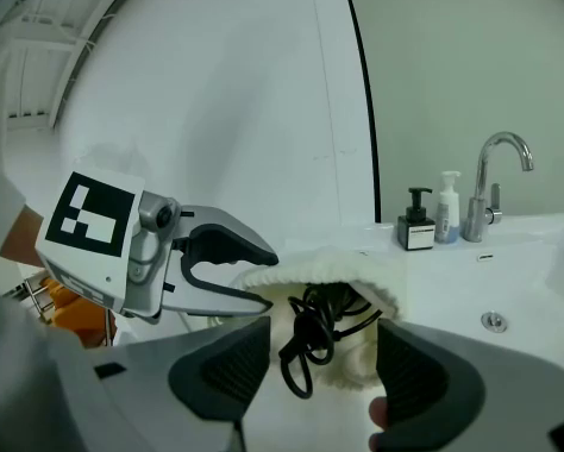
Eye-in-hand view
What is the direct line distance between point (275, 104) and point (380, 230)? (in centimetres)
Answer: About 45.2 centimetres.
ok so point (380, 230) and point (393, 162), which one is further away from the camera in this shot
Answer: Point (393, 162).
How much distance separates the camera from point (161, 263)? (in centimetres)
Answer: About 13.6 centimetres.
